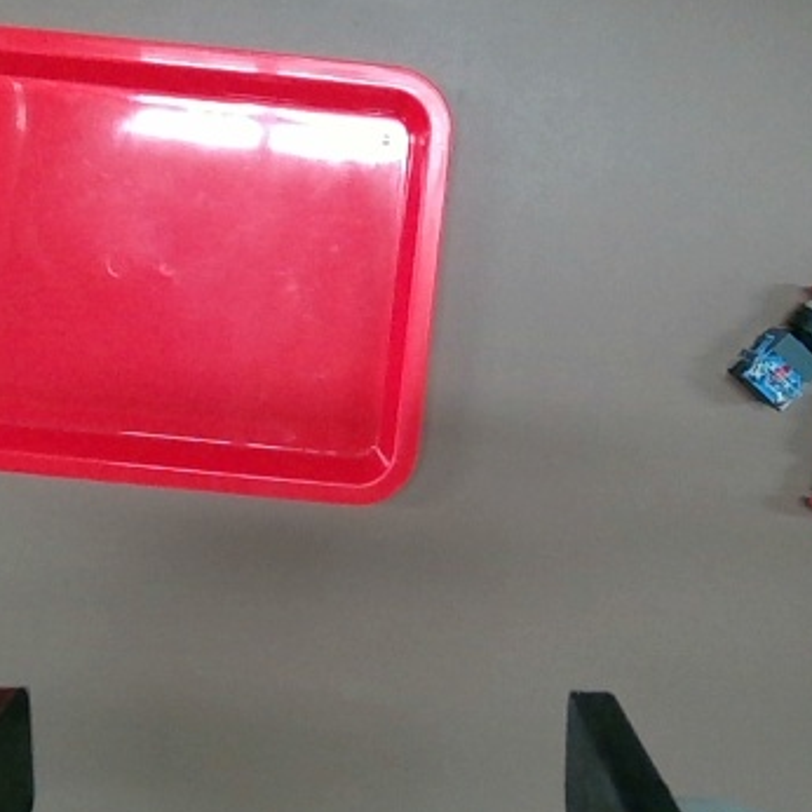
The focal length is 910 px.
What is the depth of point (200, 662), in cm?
60.8
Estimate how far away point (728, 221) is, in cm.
57.1
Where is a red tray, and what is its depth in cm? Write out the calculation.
Position in the image: (165, 264)
Edges: (130, 482), (174, 45)
Size in pixels = sqrt((174 - 130)**2 + (482 - 45)**2) = 439 px
True size ~ 26.2 cm
Depth = focal length * true size / size in pixels = 910 * 26.2 / 439 = 54.3 cm
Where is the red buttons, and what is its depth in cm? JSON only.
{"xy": [794, 339], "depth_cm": 55.4}
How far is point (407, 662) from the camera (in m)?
0.609
